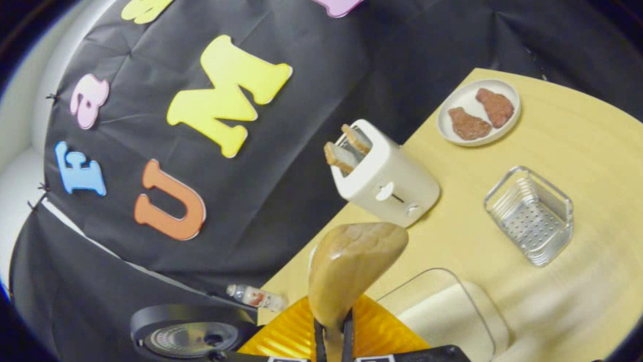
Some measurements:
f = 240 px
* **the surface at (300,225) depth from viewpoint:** 0.851 m
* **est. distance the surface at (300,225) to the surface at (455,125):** 0.637 m
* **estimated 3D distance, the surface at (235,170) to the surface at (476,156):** 0.691 m
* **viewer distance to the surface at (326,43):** 0.579 m
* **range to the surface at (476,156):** 0.395 m
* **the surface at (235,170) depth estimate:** 0.751 m
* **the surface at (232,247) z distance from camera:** 0.843 m
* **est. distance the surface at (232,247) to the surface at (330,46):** 0.864 m
